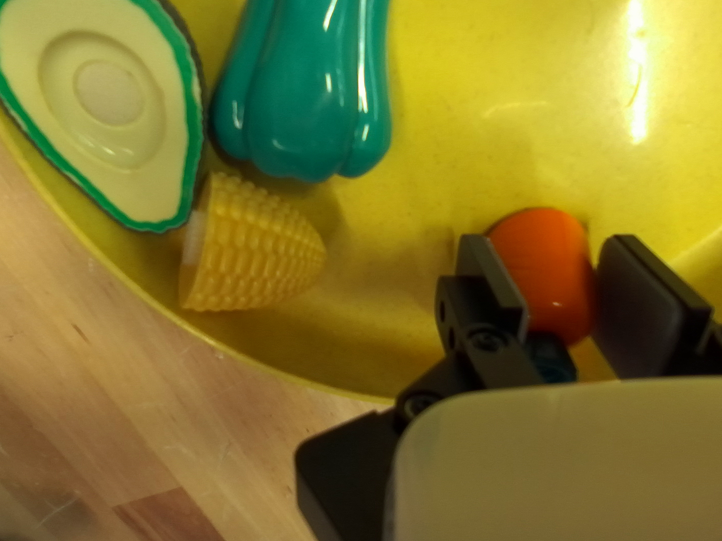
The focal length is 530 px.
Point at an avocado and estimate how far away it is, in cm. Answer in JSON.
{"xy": [40, 110], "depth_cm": 12.6}
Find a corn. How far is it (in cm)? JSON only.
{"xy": [252, 251], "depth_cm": 13.5}
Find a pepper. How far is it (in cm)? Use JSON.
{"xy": [307, 94], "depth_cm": 12.4}
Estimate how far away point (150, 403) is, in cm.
20.3
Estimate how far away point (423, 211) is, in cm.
16.1
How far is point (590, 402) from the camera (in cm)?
7.6
